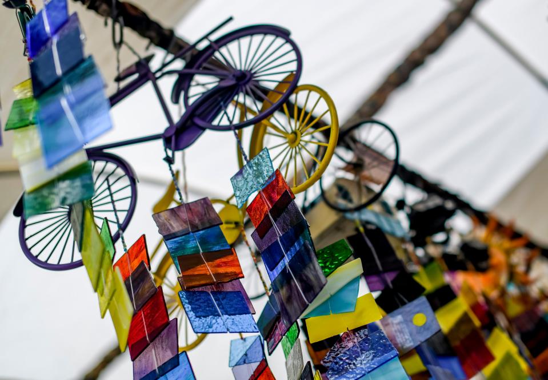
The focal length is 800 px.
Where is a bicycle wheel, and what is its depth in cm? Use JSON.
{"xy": [242, 75], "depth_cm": 63.6}
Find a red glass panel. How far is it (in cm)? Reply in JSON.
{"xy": [147, 324], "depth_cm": 52.3}
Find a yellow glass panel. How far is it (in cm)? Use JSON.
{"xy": [120, 310], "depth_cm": 49.2}
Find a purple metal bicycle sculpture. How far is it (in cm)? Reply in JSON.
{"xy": [206, 109], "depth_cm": 63.7}
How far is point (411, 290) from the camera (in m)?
0.662
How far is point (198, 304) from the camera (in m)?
0.535
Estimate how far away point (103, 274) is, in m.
0.512
